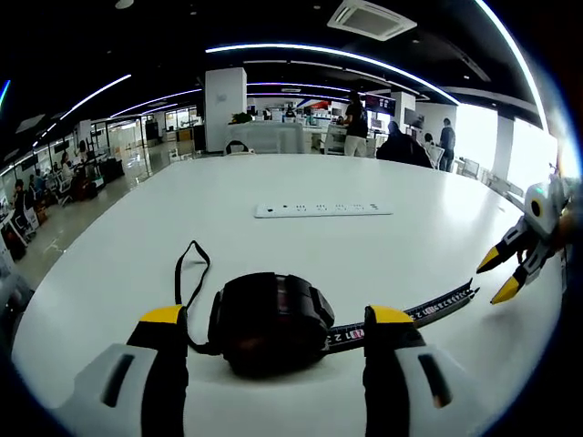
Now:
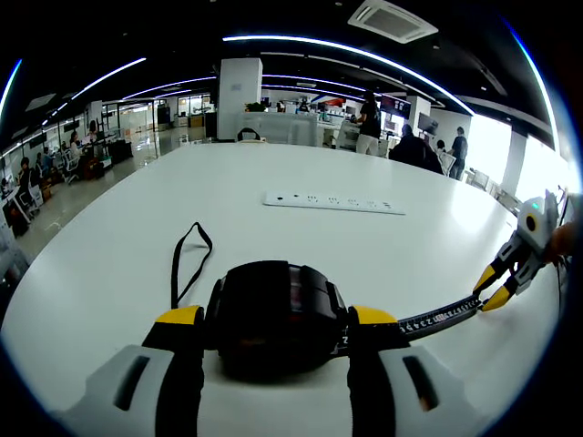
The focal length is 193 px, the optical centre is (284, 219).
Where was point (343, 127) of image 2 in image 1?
[330, 129]
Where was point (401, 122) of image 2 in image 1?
[387, 119]
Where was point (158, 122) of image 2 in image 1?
[147, 138]
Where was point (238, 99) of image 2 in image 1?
[224, 110]
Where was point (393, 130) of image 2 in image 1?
[380, 128]
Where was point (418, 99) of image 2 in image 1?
[402, 95]
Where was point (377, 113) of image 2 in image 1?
[363, 113]
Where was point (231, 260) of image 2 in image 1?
[228, 274]
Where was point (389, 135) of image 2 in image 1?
[376, 133]
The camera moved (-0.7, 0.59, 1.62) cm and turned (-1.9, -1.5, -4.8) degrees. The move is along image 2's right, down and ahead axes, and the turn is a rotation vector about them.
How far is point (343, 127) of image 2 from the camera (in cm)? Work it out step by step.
Match in image 1: (330, 129)
Lens distortion: too large to triangulate
Depth ≈ 269.5 cm
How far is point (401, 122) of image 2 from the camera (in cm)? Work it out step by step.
Match in image 1: (387, 119)
Lens distortion: too large to triangulate
Depth ≈ 292.4 cm
